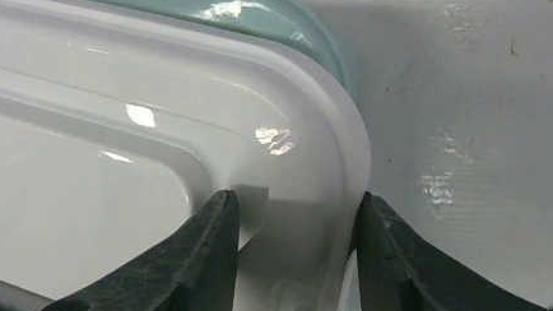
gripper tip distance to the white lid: 9.0cm
